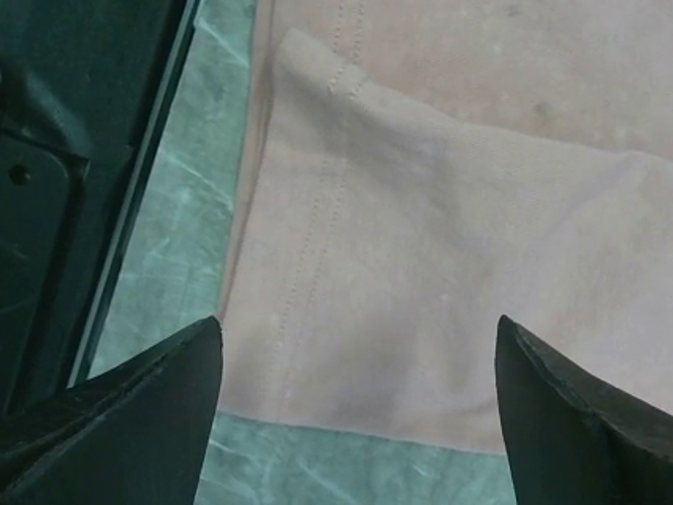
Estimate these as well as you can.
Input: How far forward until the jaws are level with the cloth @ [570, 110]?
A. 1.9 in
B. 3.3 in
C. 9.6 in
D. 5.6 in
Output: B. 3.3 in
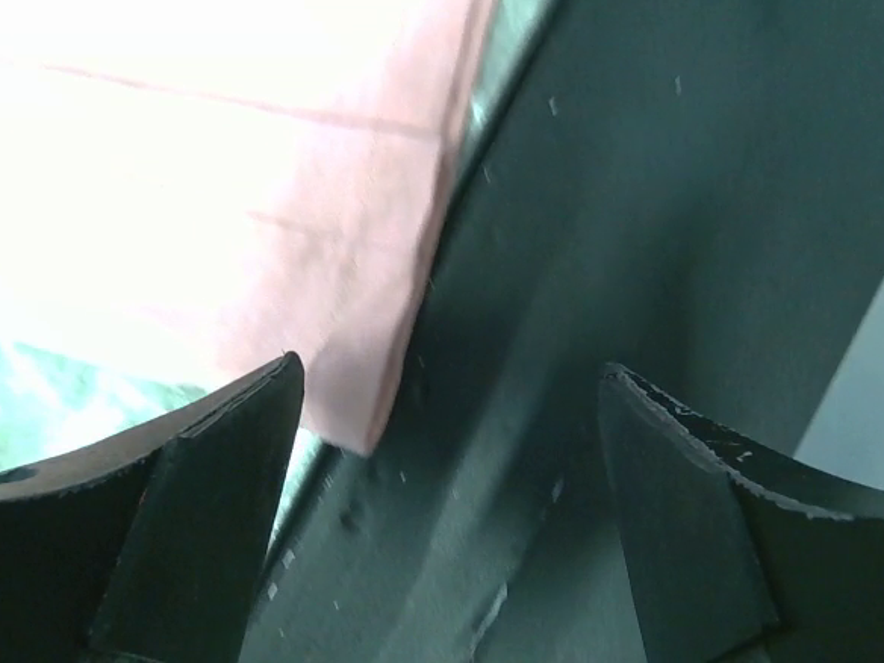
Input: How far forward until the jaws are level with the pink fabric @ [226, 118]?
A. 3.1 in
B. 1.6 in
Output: A. 3.1 in
